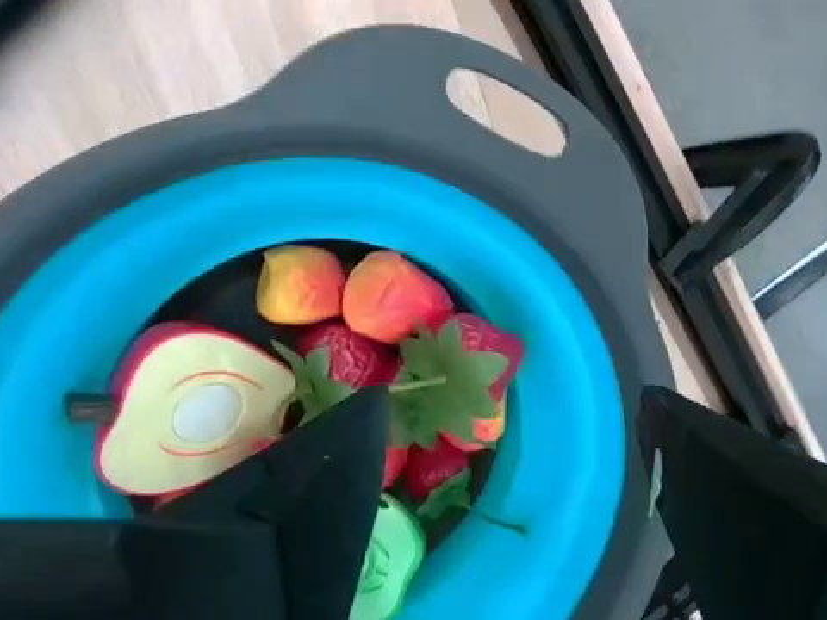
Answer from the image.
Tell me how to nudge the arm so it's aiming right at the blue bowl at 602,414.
3.4 cm right, 3.7 cm down
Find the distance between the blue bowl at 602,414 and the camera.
17.7 cm
